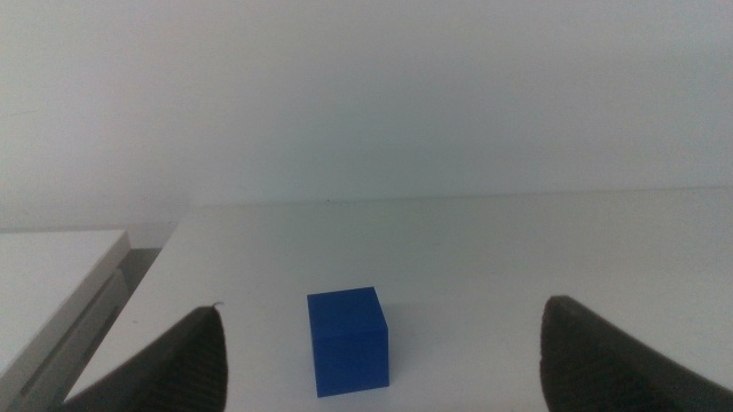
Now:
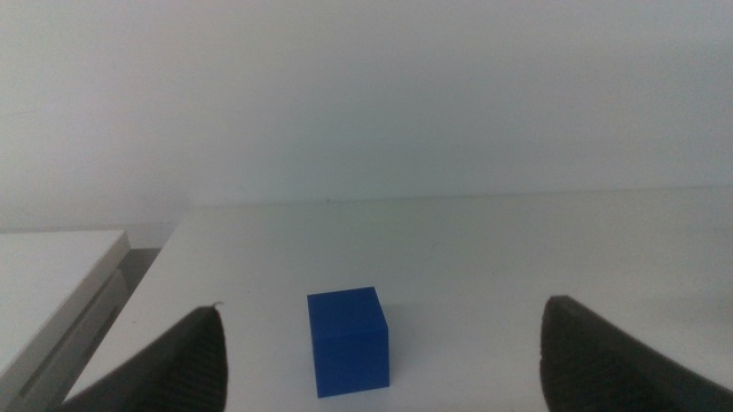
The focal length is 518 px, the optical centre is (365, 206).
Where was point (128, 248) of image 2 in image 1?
[129, 248]
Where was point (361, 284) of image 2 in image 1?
[361, 284]
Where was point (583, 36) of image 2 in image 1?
[584, 35]
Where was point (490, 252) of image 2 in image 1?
[491, 252]
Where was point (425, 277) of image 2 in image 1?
[425, 277]
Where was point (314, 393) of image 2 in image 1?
[313, 392]
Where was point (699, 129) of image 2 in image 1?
[700, 129]
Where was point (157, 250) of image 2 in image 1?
[157, 249]
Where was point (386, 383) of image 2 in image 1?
[385, 383]
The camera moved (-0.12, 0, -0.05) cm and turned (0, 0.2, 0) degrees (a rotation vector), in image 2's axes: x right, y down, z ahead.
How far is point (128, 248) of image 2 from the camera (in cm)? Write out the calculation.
Match in image 1: (129, 248)
Lens distortion: small
With the camera's turn undone = (129, 248) rotated by (0, -0.2, 0) degrees = (127, 248)
Disparity in x = 127 - 128 = -1 px, too small to triangulate
Depth by eye ≈ 59.2 cm
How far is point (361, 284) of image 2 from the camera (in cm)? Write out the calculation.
Match in image 1: (361, 284)
Lens distortion: small
With the camera's turn undone = (361, 284) rotated by (0, -0.2, 0) degrees = (359, 284)
Disparity in x = 359 - 361 = -2 px, too small to triangulate
Depth by eye ≈ 47.5 cm
